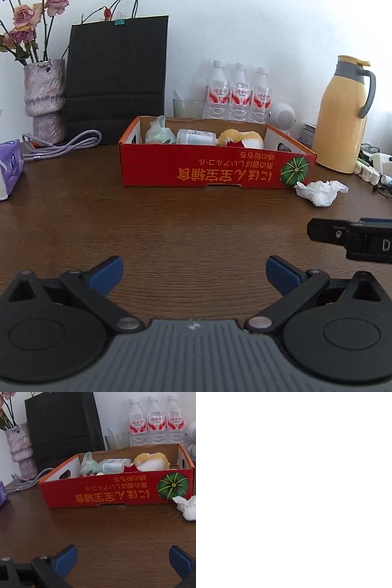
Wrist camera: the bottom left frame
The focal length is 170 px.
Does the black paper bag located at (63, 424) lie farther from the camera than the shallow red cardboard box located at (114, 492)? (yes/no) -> yes
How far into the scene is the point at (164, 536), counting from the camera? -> Around 23.8 centimeters.
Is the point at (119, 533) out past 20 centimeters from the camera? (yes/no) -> yes
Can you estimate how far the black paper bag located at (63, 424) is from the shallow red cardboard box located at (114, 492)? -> Somewhere around 35.0 centimeters.
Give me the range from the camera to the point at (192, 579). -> Looks like 6.0 centimeters.
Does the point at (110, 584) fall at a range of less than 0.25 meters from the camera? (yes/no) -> yes
